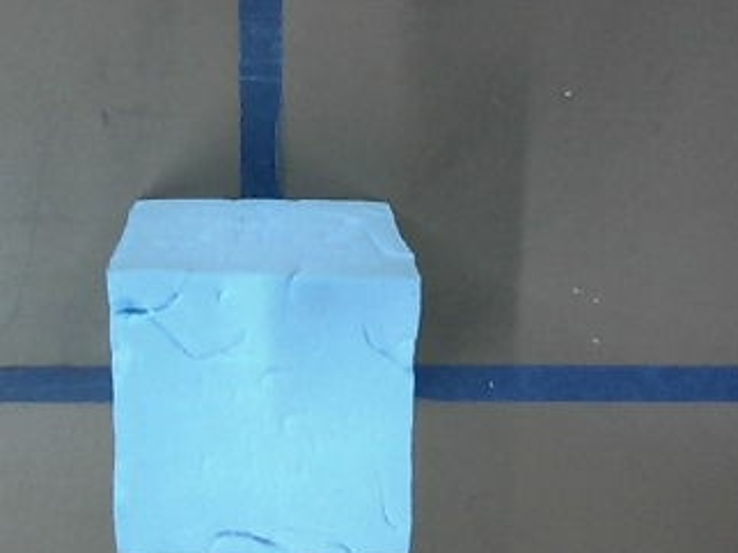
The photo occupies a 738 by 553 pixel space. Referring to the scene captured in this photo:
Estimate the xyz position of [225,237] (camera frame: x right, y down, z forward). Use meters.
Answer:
(-0.030, -0.008, 0.221)

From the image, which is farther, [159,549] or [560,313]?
[560,313]

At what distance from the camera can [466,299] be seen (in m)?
0.27

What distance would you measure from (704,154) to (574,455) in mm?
83

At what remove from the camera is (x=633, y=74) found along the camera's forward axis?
9.88 inches

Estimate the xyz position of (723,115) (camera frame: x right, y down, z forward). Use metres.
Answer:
(0.083, -0.038, 0.256)

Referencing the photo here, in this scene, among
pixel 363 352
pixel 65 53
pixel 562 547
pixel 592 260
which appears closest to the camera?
pixel 363 352

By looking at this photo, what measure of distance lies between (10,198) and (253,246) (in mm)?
71

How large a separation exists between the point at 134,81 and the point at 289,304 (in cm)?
7.6

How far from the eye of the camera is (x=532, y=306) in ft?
0.88

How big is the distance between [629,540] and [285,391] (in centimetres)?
13.0

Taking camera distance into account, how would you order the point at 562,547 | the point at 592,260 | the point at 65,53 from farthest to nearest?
the point at 562,547, the point at 592,260, the point at 65,53

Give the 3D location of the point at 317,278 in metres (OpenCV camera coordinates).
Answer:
(-0.010, 0.000, 0.199)

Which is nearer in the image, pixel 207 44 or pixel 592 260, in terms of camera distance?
pixel 207 44

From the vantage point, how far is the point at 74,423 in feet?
0.88

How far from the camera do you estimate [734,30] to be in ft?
0.82

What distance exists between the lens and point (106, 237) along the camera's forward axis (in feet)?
0.83

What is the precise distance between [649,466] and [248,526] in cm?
12.0

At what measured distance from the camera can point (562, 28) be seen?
0.25 m

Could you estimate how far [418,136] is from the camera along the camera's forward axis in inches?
9.88

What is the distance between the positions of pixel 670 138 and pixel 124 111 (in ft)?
0.42

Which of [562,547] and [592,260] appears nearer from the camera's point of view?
[592,260]

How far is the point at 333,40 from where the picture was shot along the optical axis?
0.24 metres
